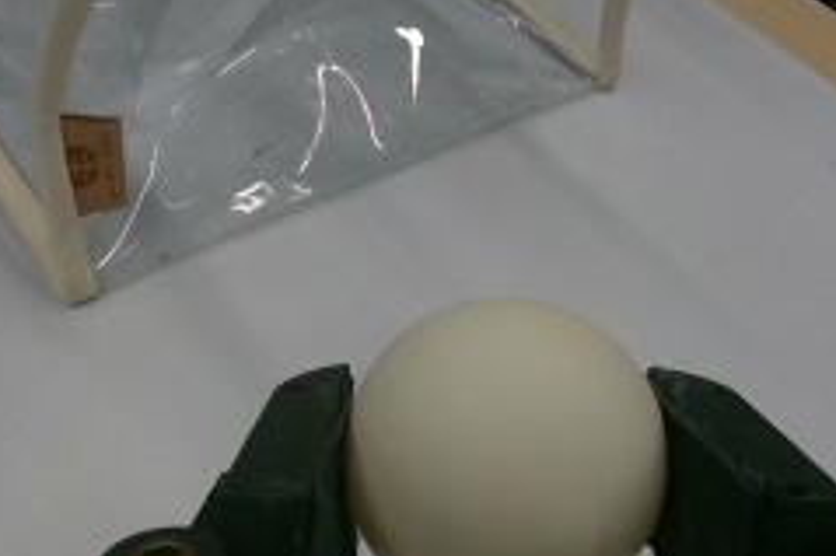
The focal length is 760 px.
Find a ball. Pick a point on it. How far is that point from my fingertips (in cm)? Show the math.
Where the fingertips would meet: at (496, 428), depth ≈ 11.2 cm
Ball: at (505, 449), depth ≈ 7.3 cm
Ahead = object depth − fingertip depth = 7.3 − 11.2 = -3.9 cm
Right of the fingertips ≈ -0.2 cm
Down from the fingertips ≈ 0.0 cm
Total distance = √(ahead² + right² + down²) = √((-3.9)² + (-0.2)² + 0.0²) = 3.9 cm
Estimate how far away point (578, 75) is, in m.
0.345
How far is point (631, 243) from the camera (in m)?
0.290
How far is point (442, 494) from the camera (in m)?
0.075
